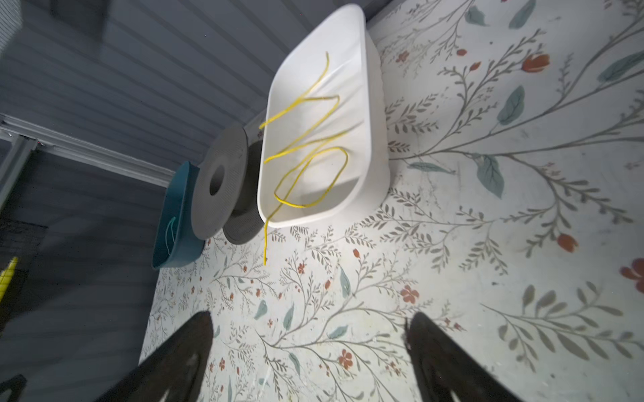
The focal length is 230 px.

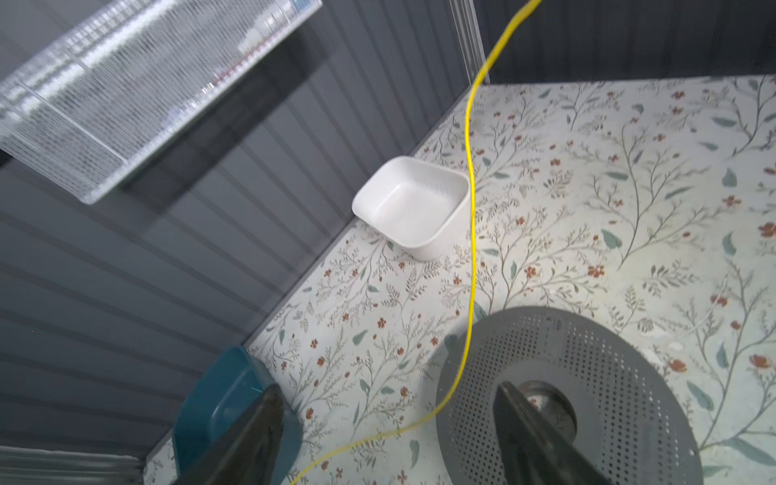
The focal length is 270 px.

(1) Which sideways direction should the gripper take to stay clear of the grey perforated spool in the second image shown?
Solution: left
